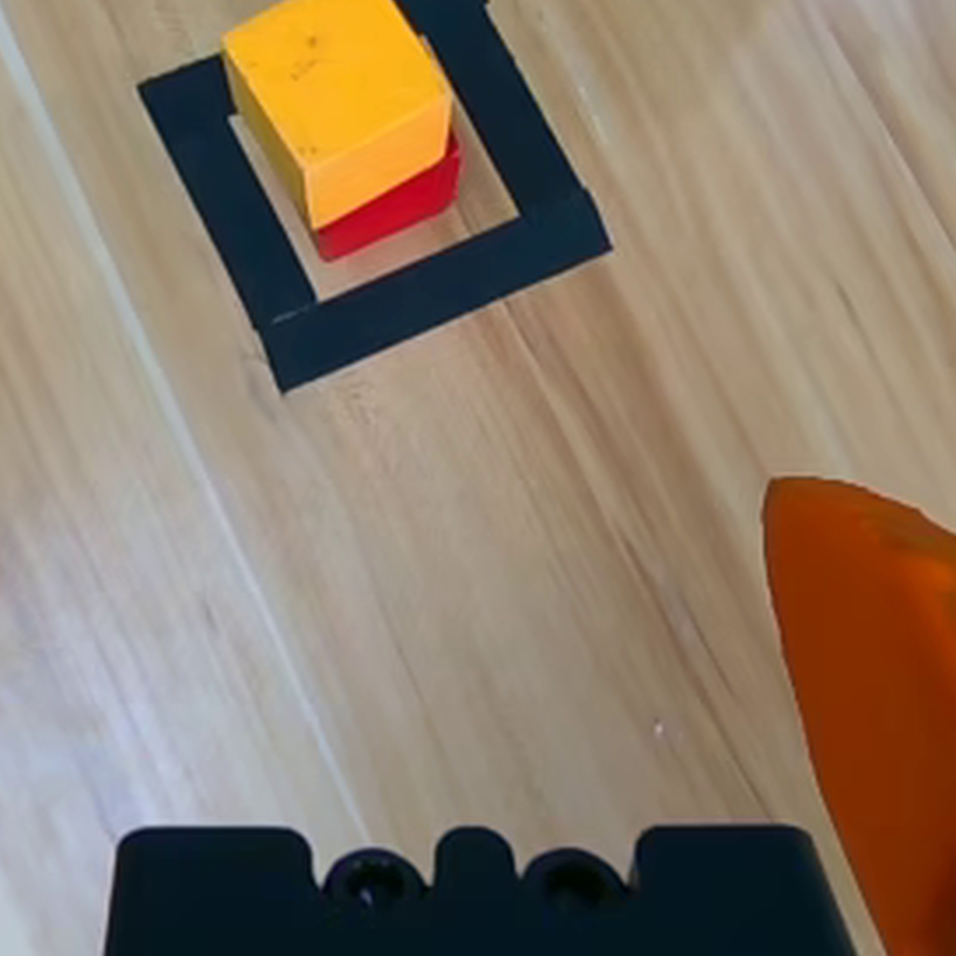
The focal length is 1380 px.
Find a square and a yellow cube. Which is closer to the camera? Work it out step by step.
Square: pixel (313, 337), depth: about 38.5 cm
Yellow cube: pixel (337, 89), depth: about 31.4 cm
Compare the depths: 31.4 < 38.5
Answer: yellow cube
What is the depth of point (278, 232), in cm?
39.1
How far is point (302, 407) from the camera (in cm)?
38.2
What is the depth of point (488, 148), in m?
0.39
